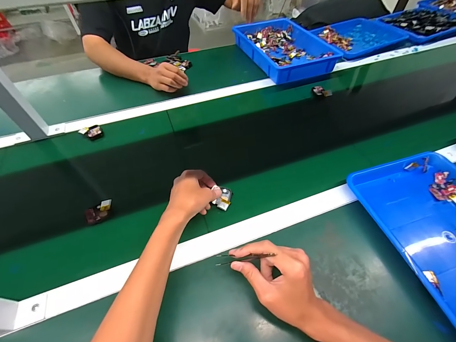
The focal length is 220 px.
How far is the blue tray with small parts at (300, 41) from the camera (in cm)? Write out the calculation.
Edges: (241, 24), (322, 76)
Actual size ≈ 34.7 cm
Apparent size = √((322 − 241)² + (76 − 24)²) = 96 px
Depth = focal length × actual size / apparent size = 220 × 34.7 / 96 = 79.5 cm
